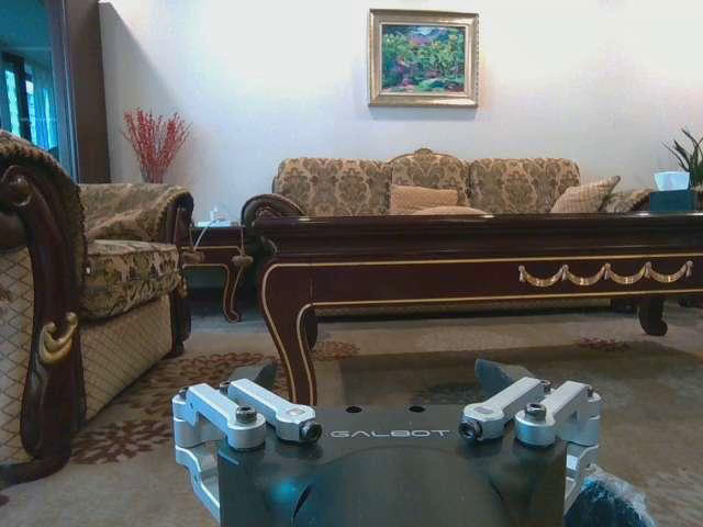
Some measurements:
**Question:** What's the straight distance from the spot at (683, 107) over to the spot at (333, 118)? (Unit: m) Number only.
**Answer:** 2.66

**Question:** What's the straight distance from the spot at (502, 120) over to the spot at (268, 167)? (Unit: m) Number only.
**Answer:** 1.73

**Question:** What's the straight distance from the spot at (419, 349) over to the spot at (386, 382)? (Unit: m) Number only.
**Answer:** 0.39

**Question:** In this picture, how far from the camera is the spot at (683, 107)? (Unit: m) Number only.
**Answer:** 3.24

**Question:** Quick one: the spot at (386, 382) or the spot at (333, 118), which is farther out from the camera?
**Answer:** spot at (333, 118)

